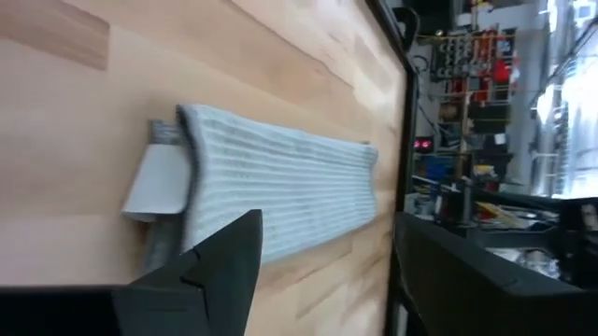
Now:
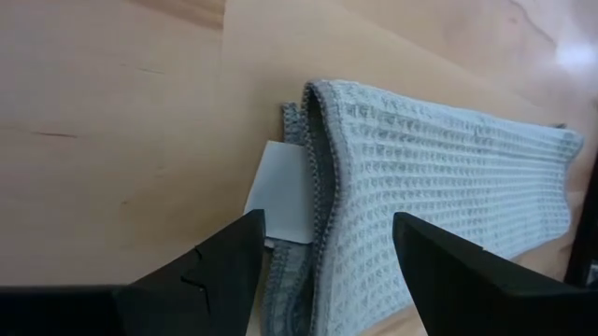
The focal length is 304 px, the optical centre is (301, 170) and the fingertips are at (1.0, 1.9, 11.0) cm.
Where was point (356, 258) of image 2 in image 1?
[209, 219]
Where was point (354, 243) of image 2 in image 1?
[210, 212]
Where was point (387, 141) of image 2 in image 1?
[230, 145]
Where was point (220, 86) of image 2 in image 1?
[105, 105]
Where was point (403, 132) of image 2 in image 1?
[242, 140]
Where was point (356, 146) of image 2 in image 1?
[209, 146]
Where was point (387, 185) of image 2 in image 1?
[233, 176]
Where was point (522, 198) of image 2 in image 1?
[339, 192]
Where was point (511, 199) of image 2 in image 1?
[330, 192]
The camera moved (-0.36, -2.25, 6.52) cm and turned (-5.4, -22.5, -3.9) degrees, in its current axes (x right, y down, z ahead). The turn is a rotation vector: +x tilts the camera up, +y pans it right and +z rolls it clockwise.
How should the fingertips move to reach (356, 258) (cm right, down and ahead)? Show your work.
In image 1: (209, 219)
Lens distortion: small
Corrected for the turn = (209, 219) rotated by (5.4, 22.5, 3.9) degrees = (329, 186)
Disparity in y = 186 - 258 = -72 px
Pixels from centre = 186 - 170 = 16 px
Depth = (focal length * move down - pixels from centre * move ahead) / disparity = (304 * (-2.25) - 16 * 6.52) / (-72) = (-684 - 104.32) / (-72) = -788.32 / (-72) = 10.9 cm
Right of the camera = (x - centre x) * depth / focal length = (356 - 301) * 10.9 / 304 = 2.0 cm
Down from the camera = (y - centre y) * depth / focal length = (258 - 170) * 10.9 / 304 = 3.2 cm
Offset = (right, down, depth) - fingertips = (2.0, 3.2, 10.9) - (1.0, 1.9, 11.0) = (1.0, 1.3, -0.1) cm
Between the fingers? maybe
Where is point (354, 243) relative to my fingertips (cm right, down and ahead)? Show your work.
In image 1: (210, 212)
Lens distortion: small
Corrected for the turn = (210, 212) rotated by (5.4, 22.5, 3.9) degrees = (331, 180)
Disparity in y = 180 - 243 = -63 px
Pixels from centre = 180 - 170 = 10 px
Depth = (focal length * move down - pixels from centre * move ahead) / disparity = (304 * (-2.25) - 10 * 6.52) / (-63) = (-684 - 65.2) / (-63) = -749.2 / (-63) = 11.9 cm
Right of the camera = (x - centre x) * depth / focal length = (354 - 301) * 11.9 / 304 = 2.1 cm
Down from the camera = (y - centre y) * depth / focal length = (243 - 170) * 11.9 / 304 = 2.9 cm
Offset = (right, down, depth) - fingertips = (2.1, 2.9, 11.9) - (1.0, 1.9, 11.0) = (1.1, 1.0, 0.9) cm
Between the fingers? maybe
